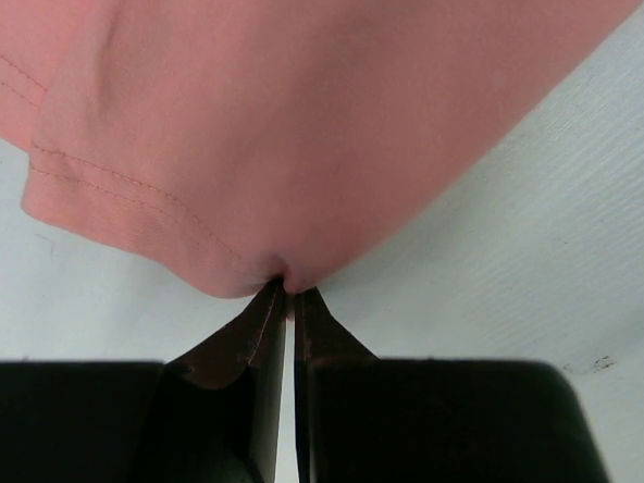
**Question:** How far from the camera would you say the point at 607,357 is? Roughly is fine. Tell me briefly.
**Answer:** 15cm, roughly.

**Question:** how far away is the point at 159,261 from the camera in this shot
Roughly is fine. Tell me briefly.
**Answer:** Approximately 15cm.

**Question:** For the point at 380,239 and the point at 285,367, whose distance to the camera is larger? Tell me briefly.
**Answer:** The point at 285,367.

